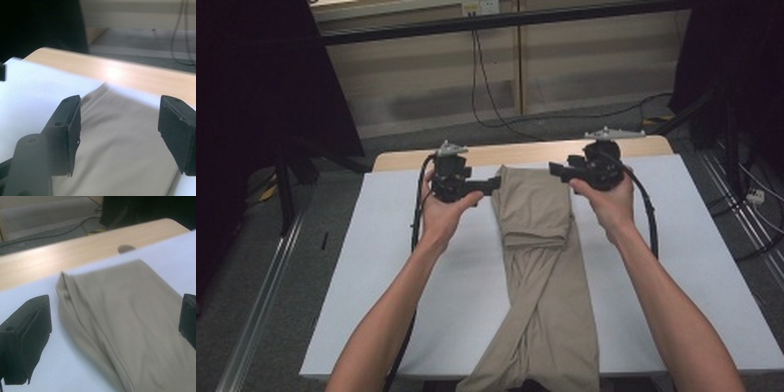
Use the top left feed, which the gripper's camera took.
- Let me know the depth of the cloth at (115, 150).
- 24 centimetres
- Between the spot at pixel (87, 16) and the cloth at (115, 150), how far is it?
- 153 centimetres
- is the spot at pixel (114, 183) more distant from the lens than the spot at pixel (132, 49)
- no
